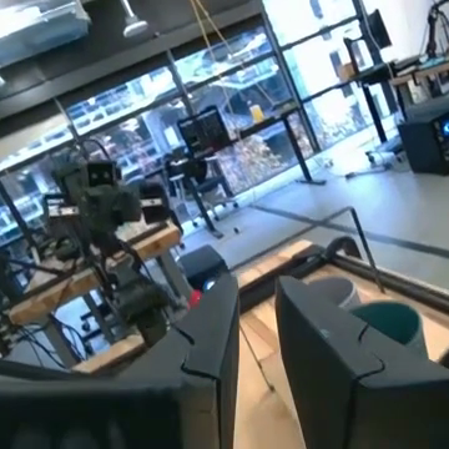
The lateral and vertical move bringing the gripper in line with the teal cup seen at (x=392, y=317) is 131 mm right and 144 mm down.
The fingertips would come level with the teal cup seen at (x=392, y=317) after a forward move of 204 mm.
